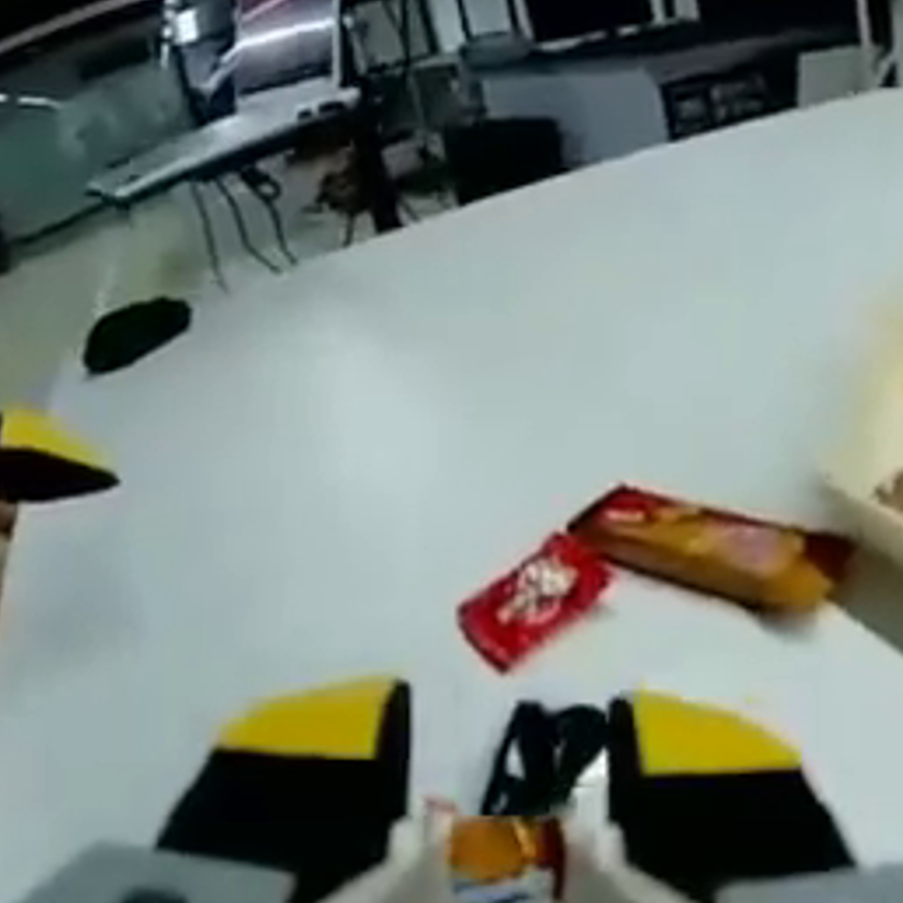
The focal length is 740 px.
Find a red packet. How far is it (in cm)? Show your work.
Position in the image: (516, 610)
Edges: (473, 646), (596, 554)
Size in pixels = √((596 − 473)² + (646 − 554)²) = 154 px
True size ≈ 4.7 cm
Distance = focal length × true size / size in pixels = 740 × 4.7 / 154 = 22.6 cm
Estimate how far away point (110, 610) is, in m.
0.253
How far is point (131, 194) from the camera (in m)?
0.584
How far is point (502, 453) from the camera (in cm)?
30.6
